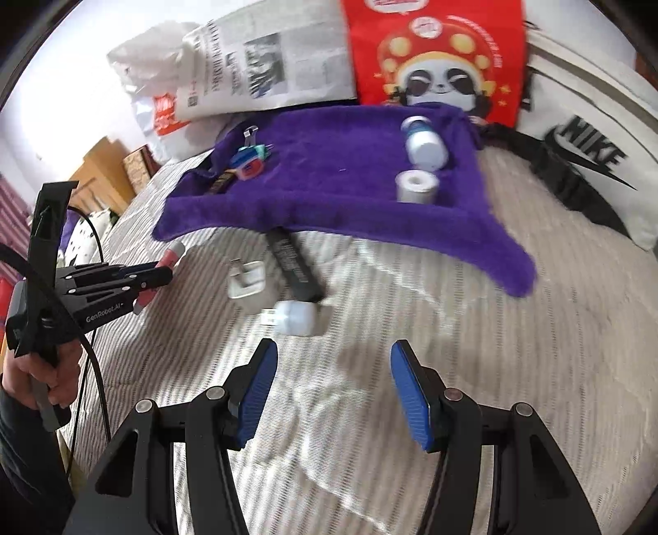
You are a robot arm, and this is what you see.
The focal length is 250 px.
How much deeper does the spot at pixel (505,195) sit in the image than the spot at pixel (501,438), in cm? 15.0cm
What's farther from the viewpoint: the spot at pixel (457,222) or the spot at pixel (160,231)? the spot at pixel (160,231)
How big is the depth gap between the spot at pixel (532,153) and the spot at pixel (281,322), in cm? 6.4cm
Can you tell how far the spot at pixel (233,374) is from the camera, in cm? 8.3cm
